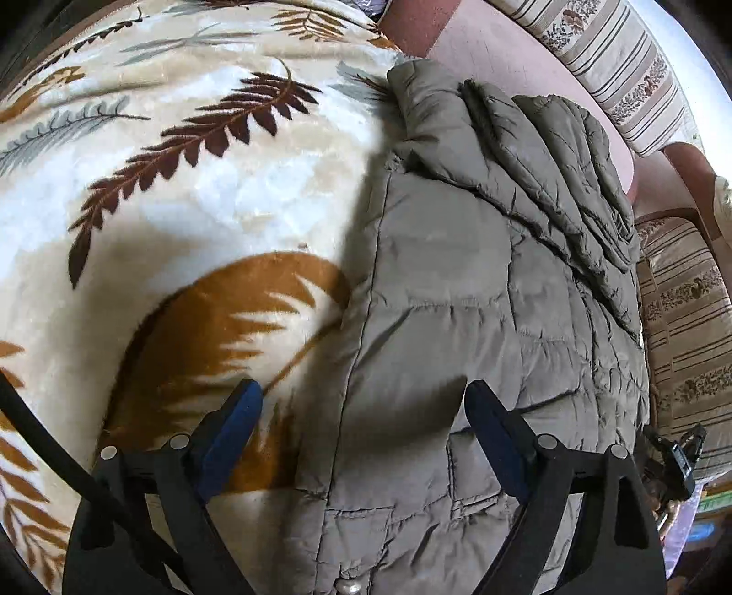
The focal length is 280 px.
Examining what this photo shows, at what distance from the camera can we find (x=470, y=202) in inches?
6.60

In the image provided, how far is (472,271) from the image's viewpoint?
0.15 metres

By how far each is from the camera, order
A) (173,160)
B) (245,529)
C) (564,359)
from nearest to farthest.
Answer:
(245,529), (173,160), (564,359)

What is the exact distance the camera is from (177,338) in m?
0.10

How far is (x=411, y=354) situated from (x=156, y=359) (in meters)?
0.11

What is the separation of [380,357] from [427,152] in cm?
13.0

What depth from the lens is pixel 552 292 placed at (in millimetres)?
189

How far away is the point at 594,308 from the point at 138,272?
1.320 ft

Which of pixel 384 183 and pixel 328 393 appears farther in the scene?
pixel 384 183

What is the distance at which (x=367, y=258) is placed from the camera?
0.425ft

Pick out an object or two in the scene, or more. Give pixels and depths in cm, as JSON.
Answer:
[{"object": "blanket", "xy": [183, 206], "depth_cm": 11.7}, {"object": "jacket", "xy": [481, 298], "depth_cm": 14.3}]

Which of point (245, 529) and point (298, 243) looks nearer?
point (245, 529)

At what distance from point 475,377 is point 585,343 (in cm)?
17.7

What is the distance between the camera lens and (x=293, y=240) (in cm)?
14.2

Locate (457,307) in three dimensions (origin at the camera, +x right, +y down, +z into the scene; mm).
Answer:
(45, 1, 132)

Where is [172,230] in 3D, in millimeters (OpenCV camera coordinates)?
(-94, -37, 111)

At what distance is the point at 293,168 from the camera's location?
15.4 centimetres

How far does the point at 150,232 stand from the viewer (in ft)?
0.34
